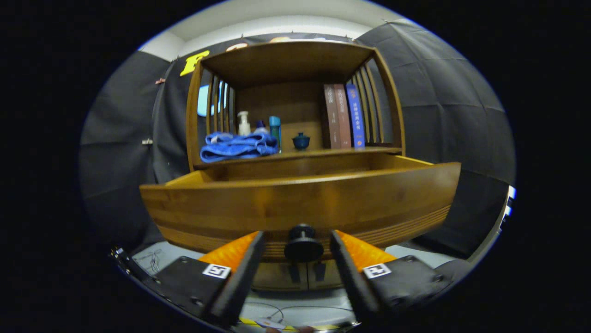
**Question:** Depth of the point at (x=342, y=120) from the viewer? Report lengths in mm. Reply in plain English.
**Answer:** The distance from the camera to the point at (x=342, y=120) comes out to 478 mm.

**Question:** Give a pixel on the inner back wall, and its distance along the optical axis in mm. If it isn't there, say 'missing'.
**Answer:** (x=295, y=166), 394 mm

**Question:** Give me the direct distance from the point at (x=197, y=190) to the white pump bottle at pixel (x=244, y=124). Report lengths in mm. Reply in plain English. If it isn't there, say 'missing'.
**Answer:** The real-world distance between the point at (x=197, y=190) and the white pump bottle at pixel (x=244, y=124) is approximately 439 mm.

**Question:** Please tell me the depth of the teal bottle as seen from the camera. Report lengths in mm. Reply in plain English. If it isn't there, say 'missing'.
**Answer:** From the look of it, the teal bottle is 507 mm from the camera.

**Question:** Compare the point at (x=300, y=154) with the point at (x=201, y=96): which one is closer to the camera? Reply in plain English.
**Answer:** Comparing the point at (x=300, y=154) with the point at (x=201, y=96), the nearer to the camera is the point at (x=300, y=154).

